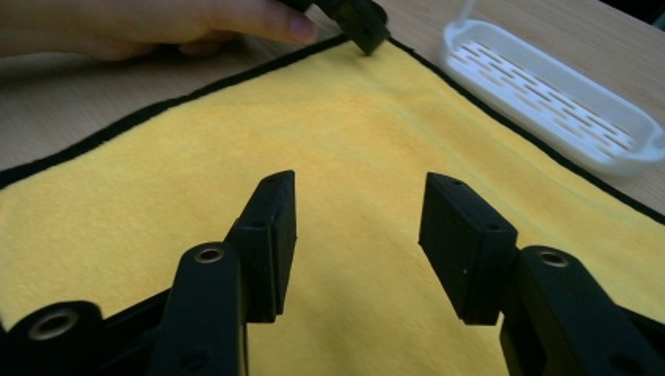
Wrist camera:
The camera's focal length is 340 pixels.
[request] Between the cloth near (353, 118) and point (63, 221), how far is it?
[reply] 16.5 centimeters or so.
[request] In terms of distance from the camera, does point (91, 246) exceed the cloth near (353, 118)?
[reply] no
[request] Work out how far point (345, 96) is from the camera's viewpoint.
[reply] I'd estimate 23.6 centimeters.
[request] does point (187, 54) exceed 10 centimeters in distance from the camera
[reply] yes
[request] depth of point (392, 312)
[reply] 15.3 centimeters.
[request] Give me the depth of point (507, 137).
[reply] That's 23.6 centimeters.
